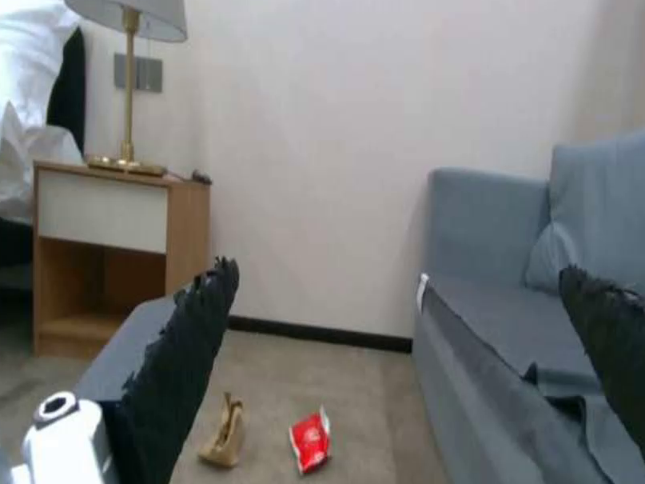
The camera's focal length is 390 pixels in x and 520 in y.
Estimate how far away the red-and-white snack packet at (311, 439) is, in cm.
98.0
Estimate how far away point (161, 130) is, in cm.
147.2
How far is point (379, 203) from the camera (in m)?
1.53
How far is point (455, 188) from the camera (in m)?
1.39
